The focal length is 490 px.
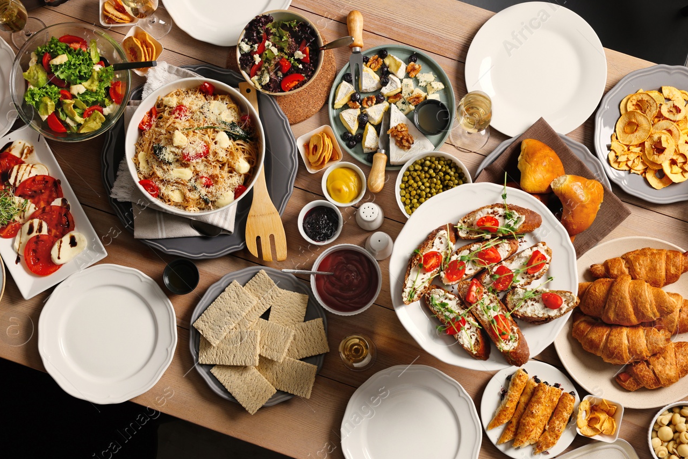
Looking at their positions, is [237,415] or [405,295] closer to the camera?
[405,295]

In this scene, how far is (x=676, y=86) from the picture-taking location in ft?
7.63

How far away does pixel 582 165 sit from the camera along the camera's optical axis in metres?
2.18

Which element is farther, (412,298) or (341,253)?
(341,253)

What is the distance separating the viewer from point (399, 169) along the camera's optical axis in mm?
2292

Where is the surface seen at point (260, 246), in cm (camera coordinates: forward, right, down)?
(223, -38, 8)

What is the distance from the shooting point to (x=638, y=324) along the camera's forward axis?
218 centimetres

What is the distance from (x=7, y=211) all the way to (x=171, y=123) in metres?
0.85

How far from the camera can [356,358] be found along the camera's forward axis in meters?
2.18

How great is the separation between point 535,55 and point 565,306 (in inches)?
48.9

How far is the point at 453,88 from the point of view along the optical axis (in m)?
2.33

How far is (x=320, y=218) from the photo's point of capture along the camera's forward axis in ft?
7.38

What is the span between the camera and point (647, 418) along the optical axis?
2265 millimetres

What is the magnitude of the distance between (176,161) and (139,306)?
710 mm

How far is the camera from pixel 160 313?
2.24 meters

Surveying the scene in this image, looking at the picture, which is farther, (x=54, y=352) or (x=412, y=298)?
(x=54, y=352)

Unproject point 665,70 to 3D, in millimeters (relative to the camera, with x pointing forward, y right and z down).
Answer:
(2309, 1502, -743)

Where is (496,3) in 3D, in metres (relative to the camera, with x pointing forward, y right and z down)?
(2.66, 0.82, -1.22)

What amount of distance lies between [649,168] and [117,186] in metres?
2.40

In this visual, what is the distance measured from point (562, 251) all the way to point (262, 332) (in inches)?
50.8

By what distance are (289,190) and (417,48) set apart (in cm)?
92
